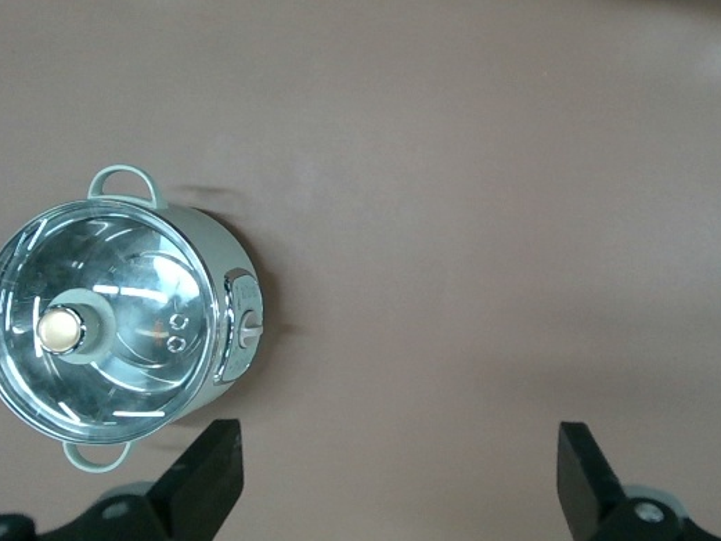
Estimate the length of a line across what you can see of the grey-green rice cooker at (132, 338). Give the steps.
Real size ≈ 24.5 cm
Edge pixels: (44, 213), (185, 413)
Size in pixels = √((185 − 44)² + (413 − 213)²) = 245 px
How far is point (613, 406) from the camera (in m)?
0.637
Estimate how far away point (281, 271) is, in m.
0.652
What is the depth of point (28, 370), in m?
0.542
